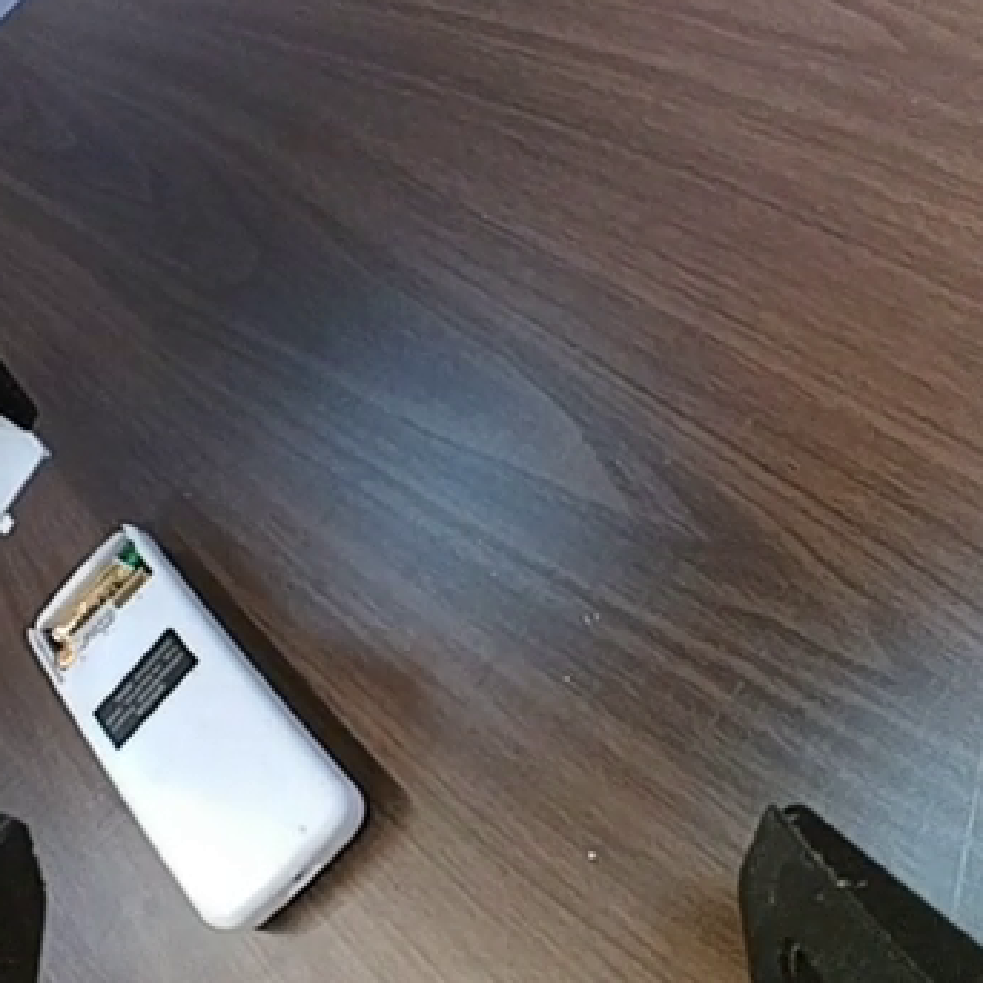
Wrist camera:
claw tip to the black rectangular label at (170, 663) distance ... 7.4 inches.
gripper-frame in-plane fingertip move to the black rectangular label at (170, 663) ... 2.4 inches to the left / 4.0 inches down.
